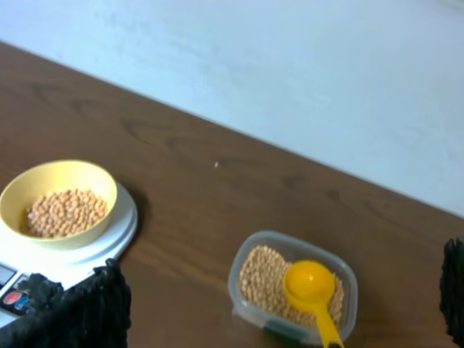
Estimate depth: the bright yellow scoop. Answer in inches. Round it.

16

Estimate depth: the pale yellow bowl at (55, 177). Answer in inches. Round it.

16

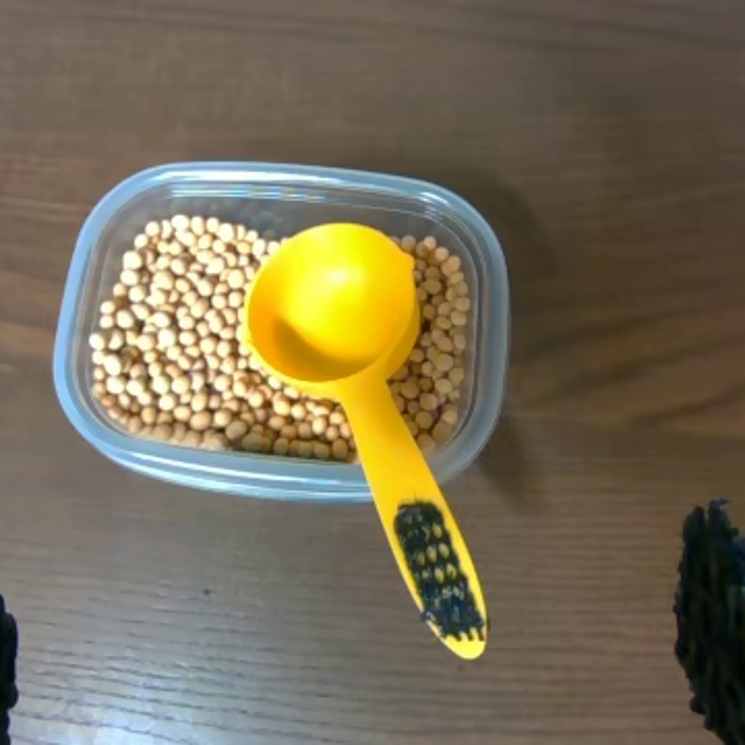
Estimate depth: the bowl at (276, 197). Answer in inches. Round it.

10

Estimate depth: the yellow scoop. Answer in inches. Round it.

10

